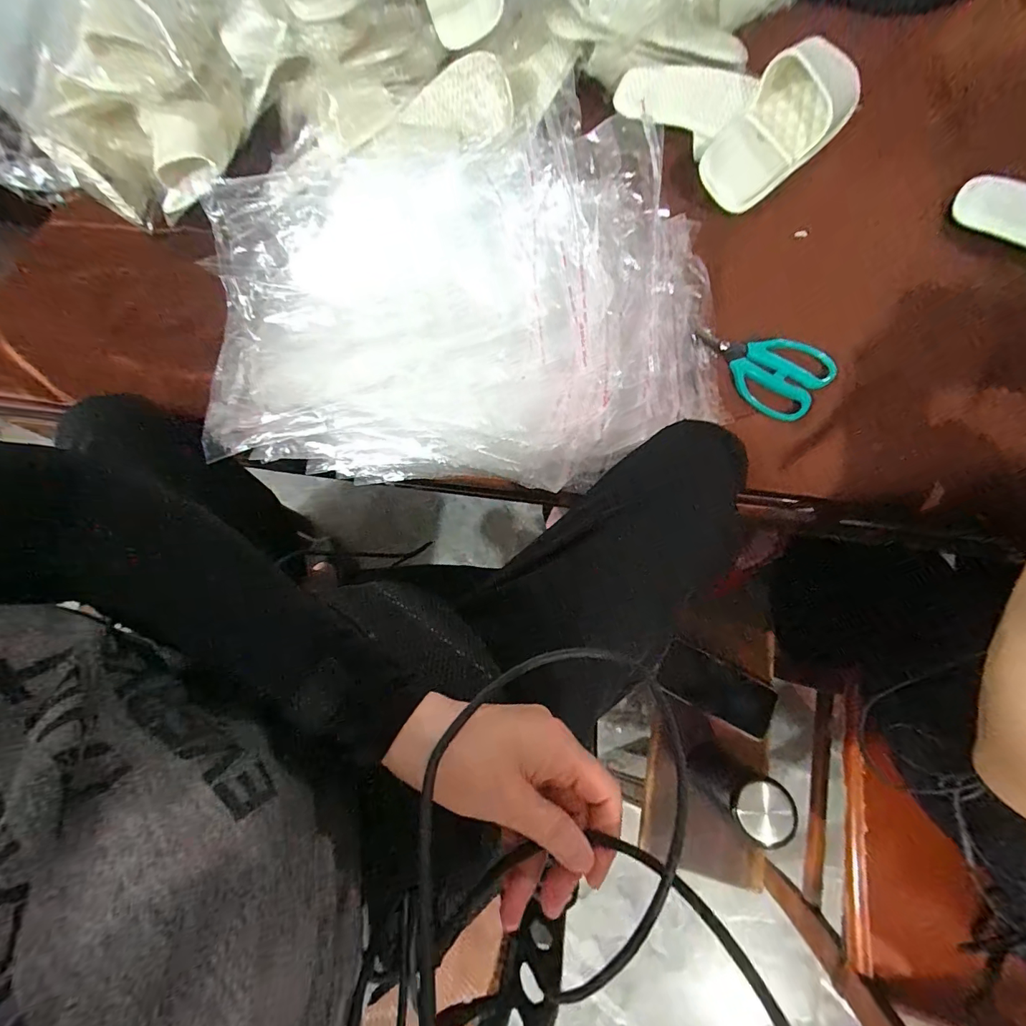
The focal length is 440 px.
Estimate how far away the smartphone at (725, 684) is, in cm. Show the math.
Opposite edges: (662, 661), (772, 716)
Actual size across the line of sight: about 17.9 cm
Size in pixels = sqrt((772 - 662)^2 + (716 - 661)^2) = 123 px
Distance = focal length * actual size / size in pixels = 440 * 17.9 / 123 = 64.0 cm
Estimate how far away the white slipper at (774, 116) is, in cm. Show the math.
Opposite edges: (844, 53), (714, 202)
Actual size across the line of sight: about 22.7 cm
Size in pixels = sqrt((844 - 714)^2 + (202 - 53)^2) = 198 px
Distance = focal length * actual size / size in pixels = 440 * 22.7 / 198 = 50.4 cm
